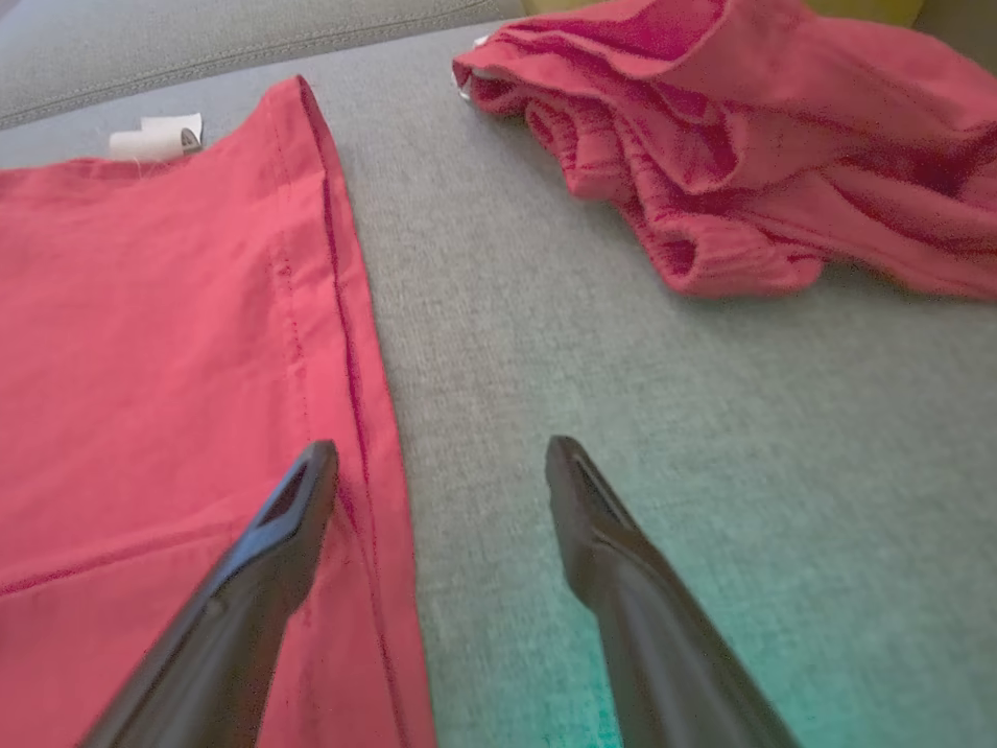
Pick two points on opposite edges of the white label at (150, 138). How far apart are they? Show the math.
Actual size ~ 3.2 cm
Edges: (109, 142), (200, 135)
Size in the image = sqrt((200 - 109)**2 + (142 - 135)**2) = 91 px
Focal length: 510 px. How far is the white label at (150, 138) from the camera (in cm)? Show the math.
Distance = focal length * actual size / size in the image = 510 * 3.2 / 91 = 17.9 cm
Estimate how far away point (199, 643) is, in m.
0.063
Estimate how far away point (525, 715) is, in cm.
8.7
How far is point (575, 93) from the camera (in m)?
0.131
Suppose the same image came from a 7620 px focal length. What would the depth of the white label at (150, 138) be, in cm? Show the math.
Distance = focal length * actual size / size in the image = 7620 * 3.2 / 91 = 268.0 cm
